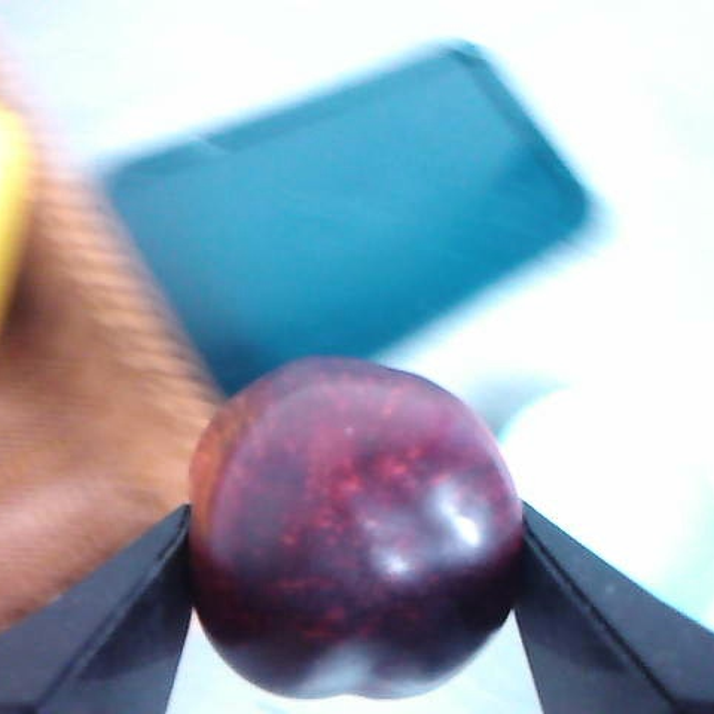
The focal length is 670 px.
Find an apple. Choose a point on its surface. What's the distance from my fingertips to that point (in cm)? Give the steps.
Where the fingertips would meet: pixel (360, 520), depth ≈ 12.3 cm
Apple: pixel (354, 539), depth ≈ 9.3 cm
Ahead = object depth - fingertip depth = 9.3 - 12.3 = -3.0 cm
Right of the fingertips ≈ -0.1 cm
Down from the fingertips ≈ -0.5 cm
Total distance = sqrt(ahead^2 + right^2 + down^2) = sqrt((-3.0)^2 + (-0.1)^2 + (-0.5)^2) = 3.0 cm
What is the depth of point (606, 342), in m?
0.387
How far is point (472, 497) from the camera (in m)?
0.098
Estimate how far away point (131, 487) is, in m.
0.291
